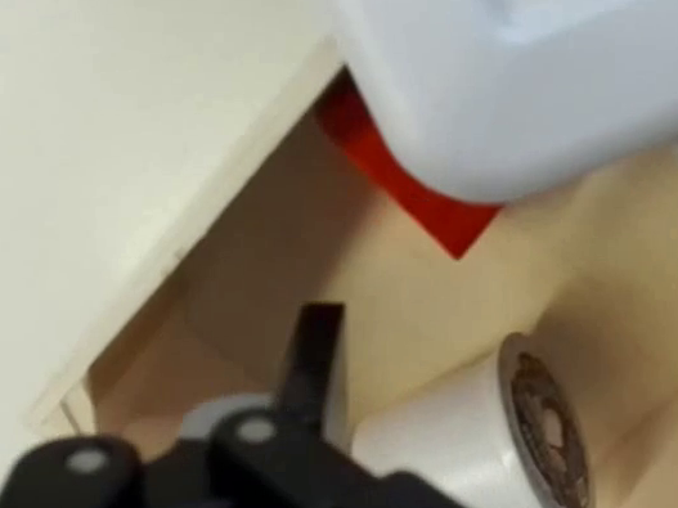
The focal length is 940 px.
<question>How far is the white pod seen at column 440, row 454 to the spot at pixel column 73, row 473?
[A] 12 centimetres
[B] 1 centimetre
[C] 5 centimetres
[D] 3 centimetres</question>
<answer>[A]</answer>
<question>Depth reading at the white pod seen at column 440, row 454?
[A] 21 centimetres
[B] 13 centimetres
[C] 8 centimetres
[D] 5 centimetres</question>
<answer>[A]</answer>
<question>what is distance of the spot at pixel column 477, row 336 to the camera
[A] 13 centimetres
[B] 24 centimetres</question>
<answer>[B]</answer>
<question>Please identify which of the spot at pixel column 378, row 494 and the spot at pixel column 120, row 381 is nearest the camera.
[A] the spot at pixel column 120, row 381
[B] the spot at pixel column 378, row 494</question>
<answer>[B]</answer>
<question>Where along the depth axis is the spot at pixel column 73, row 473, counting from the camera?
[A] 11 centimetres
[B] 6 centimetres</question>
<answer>[A]</answer>
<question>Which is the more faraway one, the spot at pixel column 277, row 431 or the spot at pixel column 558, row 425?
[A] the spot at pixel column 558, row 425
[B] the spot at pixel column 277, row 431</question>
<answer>[A]</answer>
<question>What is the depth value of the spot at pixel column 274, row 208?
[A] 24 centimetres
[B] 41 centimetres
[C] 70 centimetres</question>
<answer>[A]</answer>
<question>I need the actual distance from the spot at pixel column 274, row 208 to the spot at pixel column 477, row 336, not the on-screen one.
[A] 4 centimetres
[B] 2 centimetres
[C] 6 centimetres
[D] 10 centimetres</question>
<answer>[C]</answer>
